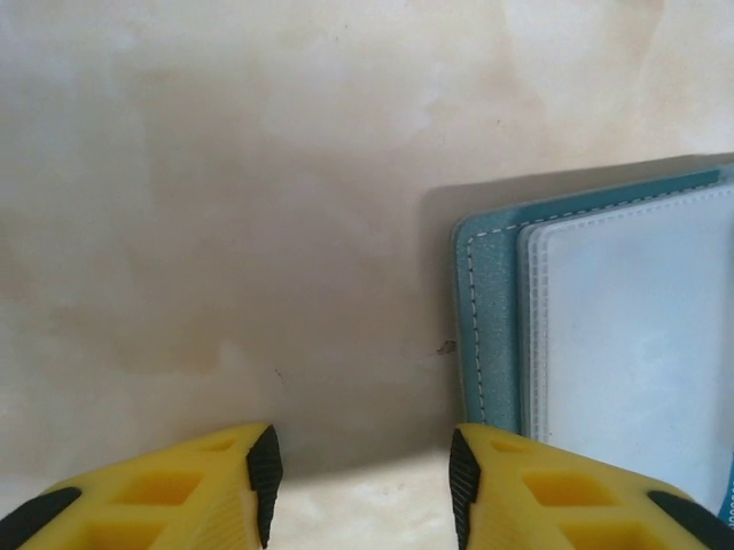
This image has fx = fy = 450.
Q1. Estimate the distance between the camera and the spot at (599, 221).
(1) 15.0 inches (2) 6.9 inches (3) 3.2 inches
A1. 3

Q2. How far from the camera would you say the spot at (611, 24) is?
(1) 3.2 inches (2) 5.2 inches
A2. 1

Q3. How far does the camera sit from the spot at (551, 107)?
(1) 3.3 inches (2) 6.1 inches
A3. 1

